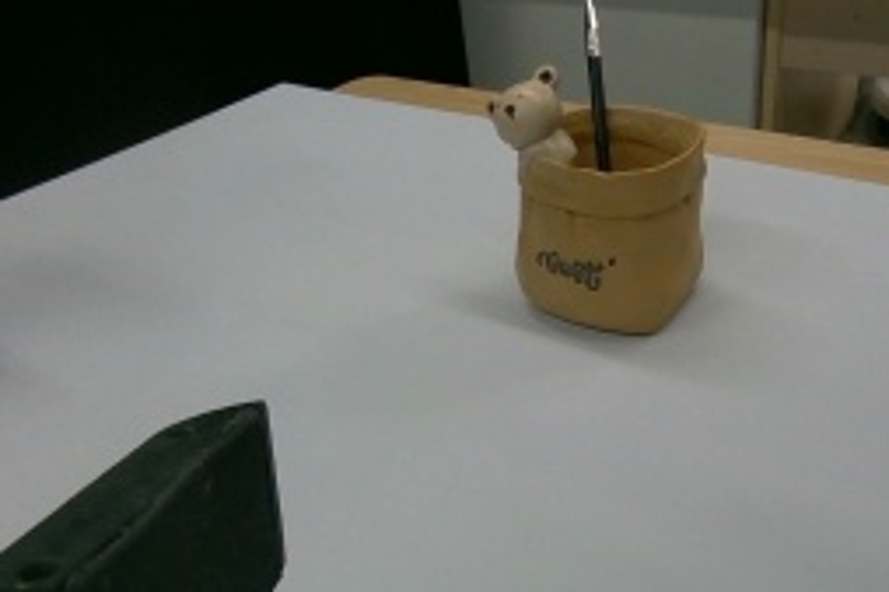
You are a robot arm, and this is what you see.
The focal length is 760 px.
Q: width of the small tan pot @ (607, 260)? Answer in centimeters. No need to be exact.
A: 7 cm.
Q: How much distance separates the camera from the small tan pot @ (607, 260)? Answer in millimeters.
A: 308 mm.
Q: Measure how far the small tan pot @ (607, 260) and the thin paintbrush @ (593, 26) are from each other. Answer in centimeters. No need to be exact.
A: 12 cm.
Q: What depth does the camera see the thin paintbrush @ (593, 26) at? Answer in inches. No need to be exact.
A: 13 in.
